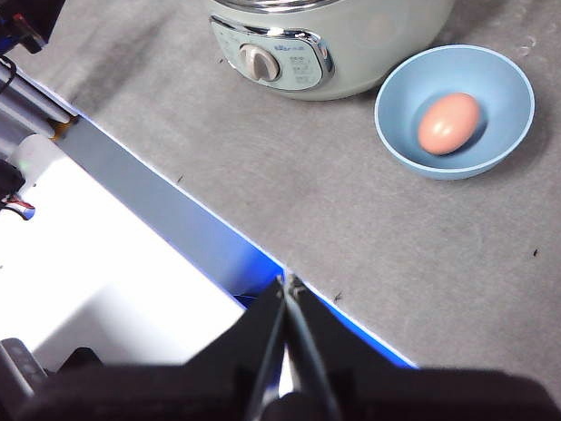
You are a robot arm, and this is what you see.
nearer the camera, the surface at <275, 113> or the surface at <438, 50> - the surface at <438, 50>
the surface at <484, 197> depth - 13.8in
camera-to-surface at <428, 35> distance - 14.5in
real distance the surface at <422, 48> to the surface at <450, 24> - 2.8in
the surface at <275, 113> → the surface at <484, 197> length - 8.9in
